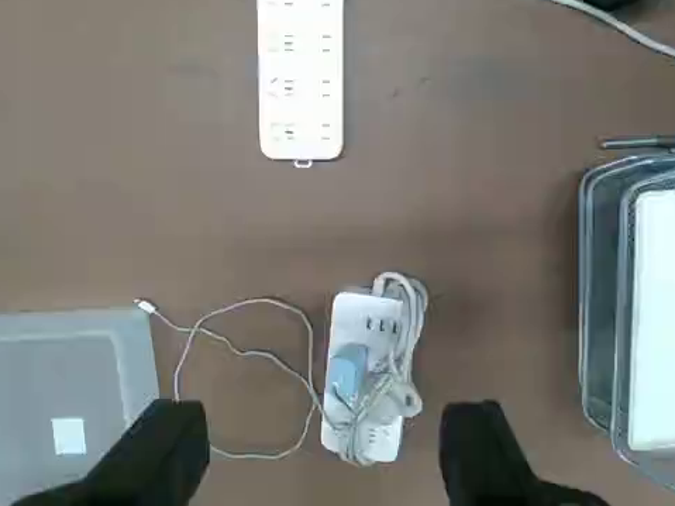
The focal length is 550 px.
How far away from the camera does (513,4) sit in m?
0.521

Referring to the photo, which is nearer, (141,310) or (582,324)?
(582,324)

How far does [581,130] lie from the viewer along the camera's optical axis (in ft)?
1.797

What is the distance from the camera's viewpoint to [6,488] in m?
0.658

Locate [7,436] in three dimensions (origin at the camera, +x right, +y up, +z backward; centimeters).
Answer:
(-37.7, -21.0, -64.2)

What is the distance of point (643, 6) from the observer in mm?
520

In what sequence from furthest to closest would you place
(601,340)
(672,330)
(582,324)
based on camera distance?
(582,324) → (601,340) → (672,330)

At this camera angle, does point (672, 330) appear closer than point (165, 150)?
Yes

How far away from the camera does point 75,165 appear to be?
22.27 inches

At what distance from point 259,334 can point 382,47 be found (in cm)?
32.8

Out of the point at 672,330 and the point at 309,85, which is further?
the point at 309,85

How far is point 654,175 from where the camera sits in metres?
0.400

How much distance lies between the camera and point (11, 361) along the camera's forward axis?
621 mm

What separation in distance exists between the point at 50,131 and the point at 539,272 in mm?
530

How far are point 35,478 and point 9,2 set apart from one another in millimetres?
522

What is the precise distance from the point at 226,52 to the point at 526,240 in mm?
364

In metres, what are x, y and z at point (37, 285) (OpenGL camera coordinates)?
(-0.321, -0.034, -0.596)

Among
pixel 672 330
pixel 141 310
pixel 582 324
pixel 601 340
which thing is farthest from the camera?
pixel 141 310

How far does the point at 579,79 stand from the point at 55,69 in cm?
52.4

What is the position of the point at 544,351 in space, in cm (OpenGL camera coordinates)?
(23.3, -11.1, -60.3)

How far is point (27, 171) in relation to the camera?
0.568m

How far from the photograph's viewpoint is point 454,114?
0.546 metres

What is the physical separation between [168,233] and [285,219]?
0.407 ft
